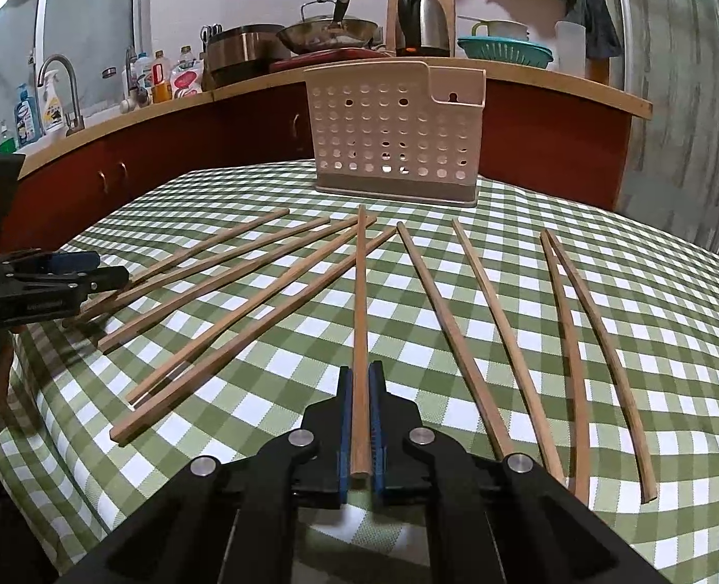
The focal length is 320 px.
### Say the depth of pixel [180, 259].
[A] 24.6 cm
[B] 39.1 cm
[A] 24.6 cm

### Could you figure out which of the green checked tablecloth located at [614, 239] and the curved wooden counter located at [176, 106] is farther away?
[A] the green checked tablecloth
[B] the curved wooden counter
[B] the curved wooden counter

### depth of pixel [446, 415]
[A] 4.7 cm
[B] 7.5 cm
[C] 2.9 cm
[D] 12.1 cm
[D] 12.1 cm

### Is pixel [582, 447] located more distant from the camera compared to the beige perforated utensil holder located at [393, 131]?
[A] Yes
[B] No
[B] No

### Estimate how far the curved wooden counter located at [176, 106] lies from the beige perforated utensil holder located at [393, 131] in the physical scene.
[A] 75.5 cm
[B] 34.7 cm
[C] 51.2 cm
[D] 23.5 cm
[A] 75.5 cm

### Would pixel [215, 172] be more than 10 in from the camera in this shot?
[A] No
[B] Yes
[B] Yes

